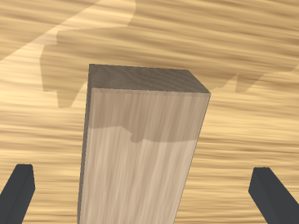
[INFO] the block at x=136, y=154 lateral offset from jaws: Left 1 mm
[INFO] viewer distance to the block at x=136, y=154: 113 mm
